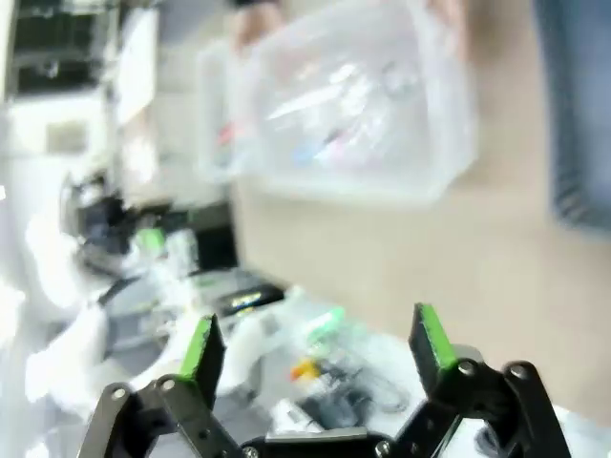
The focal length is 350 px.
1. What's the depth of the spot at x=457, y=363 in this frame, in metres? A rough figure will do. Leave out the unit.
0.1
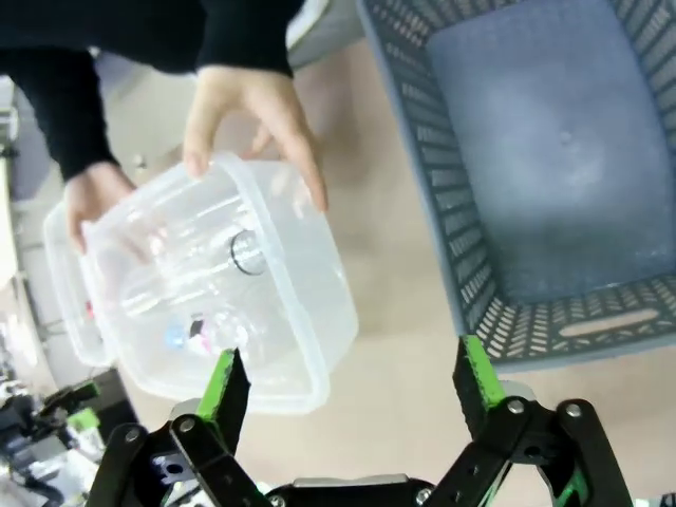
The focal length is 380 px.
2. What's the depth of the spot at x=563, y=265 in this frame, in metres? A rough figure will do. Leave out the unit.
0.3
